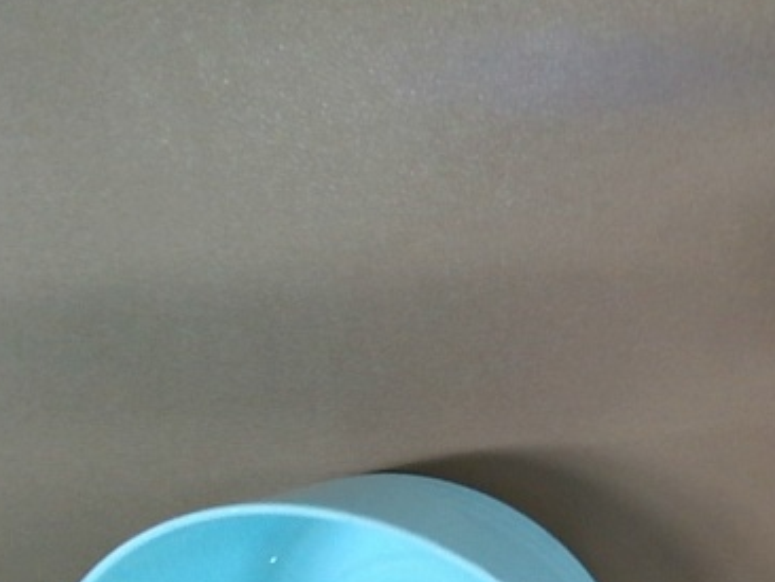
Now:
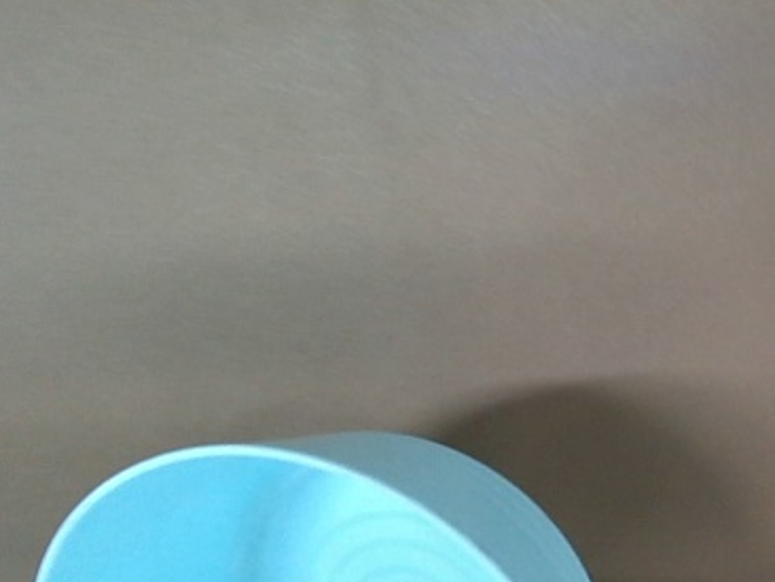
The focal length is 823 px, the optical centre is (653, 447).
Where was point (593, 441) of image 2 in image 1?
[456, 458]
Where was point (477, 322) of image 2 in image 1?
[312, 320]
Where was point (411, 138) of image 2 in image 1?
[222, 100]
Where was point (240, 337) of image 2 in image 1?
[34, 344]
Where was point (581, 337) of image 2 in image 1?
[434, 335]
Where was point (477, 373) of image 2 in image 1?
[316, 381]
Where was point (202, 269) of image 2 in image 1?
out of view
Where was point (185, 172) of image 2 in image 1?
out of view
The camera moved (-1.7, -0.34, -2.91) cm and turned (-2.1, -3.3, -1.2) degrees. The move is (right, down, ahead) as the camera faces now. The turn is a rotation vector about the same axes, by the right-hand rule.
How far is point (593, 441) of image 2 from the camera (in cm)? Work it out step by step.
Same point in image 1: (456, 458)
Lens distortion: small
Without the rotation = (456, 458) rotated by (2.1, 3.3, 1.2) degrees = (506, 424)
Parallax in x = 506 - 593 = -87 px
Pixels from centre = 506 - 653 = -147 px
Depth = (focal length · move right - pixels from centre · move ahead) / parallax = (823 · (-1.7) - (-147) · (-2.91)) / (-87) = (-1399.1 - 427.77) / (-87) = -1826.87 / (-87) = 21.0 cm
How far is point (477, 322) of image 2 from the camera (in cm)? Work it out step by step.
Same point in image 1: (312, 320)
Lens distortion: small
Without the rotation = (312, 320) rotated by (2.1, 3.3, 1.2) degrees = (367, 285)
Parallax in x = 367 - 477 = -110 px
Pixels from centre = 367 - 653 = -286 px
Depth = (focal length · move right - pixels from centre · move ahead) / parallax = (823 · (-1.7) - (-286) · (-2.91)) / (-110) = (-1399.1 - 832.26) / (-110) = -2231.36 / (-110) = 20.3 cm
